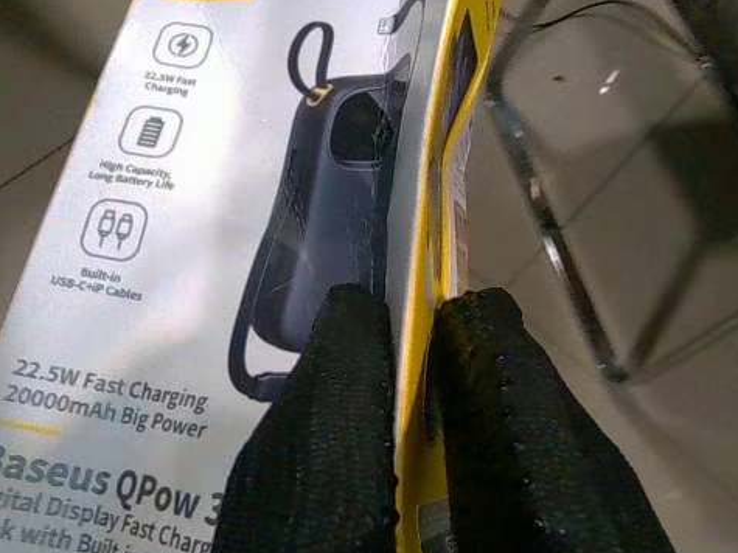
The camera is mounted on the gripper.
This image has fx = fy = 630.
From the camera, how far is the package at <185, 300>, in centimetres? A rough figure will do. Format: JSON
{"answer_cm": 11}
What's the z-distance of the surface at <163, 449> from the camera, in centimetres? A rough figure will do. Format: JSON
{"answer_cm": 10}
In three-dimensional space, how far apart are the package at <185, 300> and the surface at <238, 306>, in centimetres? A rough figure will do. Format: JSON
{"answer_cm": 1}
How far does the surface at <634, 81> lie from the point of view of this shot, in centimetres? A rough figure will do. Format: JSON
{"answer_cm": 91}
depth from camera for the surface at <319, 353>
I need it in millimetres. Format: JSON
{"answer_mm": 72}
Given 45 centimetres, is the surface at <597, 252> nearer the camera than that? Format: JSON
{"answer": false}
